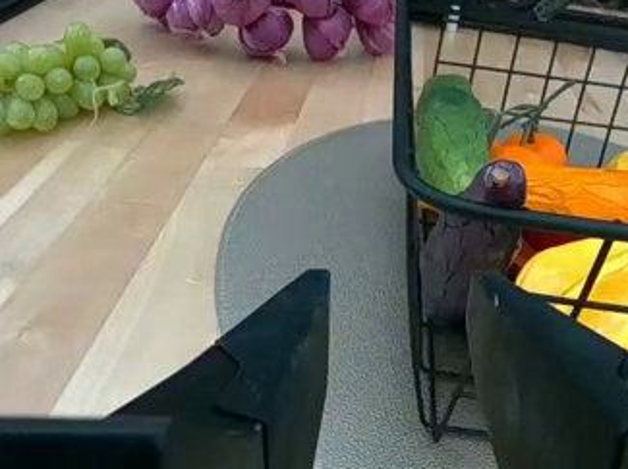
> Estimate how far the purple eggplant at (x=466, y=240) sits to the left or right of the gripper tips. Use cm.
4.0 centimeters right
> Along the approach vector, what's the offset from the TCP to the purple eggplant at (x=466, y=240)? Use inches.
around 5.6 inches
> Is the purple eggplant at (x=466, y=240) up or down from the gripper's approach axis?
down
